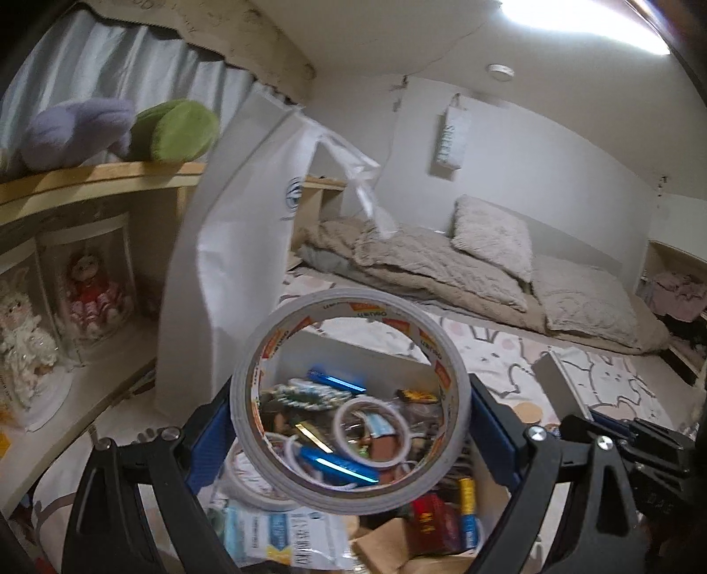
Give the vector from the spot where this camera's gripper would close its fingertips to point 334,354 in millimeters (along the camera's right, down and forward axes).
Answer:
(-23, 37, 238)

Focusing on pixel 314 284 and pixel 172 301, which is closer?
pixel 172 301

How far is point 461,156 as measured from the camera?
101.0cm

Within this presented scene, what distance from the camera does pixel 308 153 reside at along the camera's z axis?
0.981ft

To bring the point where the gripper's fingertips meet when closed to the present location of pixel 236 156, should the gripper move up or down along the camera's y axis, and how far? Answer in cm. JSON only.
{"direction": "up", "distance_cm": 14.0}

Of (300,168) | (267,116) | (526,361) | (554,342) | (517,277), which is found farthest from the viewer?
(517,277)

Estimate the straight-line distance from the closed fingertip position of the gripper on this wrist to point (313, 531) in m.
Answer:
0.15

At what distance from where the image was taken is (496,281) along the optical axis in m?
0.91

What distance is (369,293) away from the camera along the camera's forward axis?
118mm

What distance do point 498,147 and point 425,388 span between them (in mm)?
1248

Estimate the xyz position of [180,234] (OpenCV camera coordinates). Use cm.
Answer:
(-14.2, -5.7, 18.9)

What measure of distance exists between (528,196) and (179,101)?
4.661 ft

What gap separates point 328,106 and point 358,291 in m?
1.41

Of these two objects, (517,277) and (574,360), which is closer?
(574,360)

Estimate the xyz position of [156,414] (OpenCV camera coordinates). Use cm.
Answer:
(-25.1, 14.5, 26.2)

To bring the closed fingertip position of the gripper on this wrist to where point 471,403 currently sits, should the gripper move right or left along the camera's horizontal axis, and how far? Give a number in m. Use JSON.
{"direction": "right", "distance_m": 0.047}

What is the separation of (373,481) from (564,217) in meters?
1.51

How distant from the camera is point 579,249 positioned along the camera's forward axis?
3.553ft

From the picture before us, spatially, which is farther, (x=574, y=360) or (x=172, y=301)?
(x=574, y=360)

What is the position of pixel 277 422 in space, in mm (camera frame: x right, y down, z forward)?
(-83, 135, 277)

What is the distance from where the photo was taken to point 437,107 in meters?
1.01

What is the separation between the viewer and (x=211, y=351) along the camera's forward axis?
226 millimetres

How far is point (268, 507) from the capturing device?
16.6 cm

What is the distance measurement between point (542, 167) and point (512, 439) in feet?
4.89

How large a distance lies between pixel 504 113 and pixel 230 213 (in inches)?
55.40

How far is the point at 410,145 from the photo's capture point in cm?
112.0

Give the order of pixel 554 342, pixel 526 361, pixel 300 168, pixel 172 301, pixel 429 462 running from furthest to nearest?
pixel 554 342 → pixel 526 361 → pixel 300 168 → pixel 172 301 → pixel 429 462
